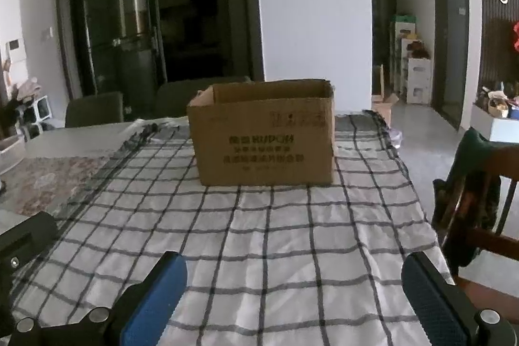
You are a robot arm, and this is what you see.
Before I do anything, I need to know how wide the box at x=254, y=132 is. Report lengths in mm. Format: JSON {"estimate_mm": 229}
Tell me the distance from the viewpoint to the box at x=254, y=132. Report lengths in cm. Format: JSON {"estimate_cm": 45.1}
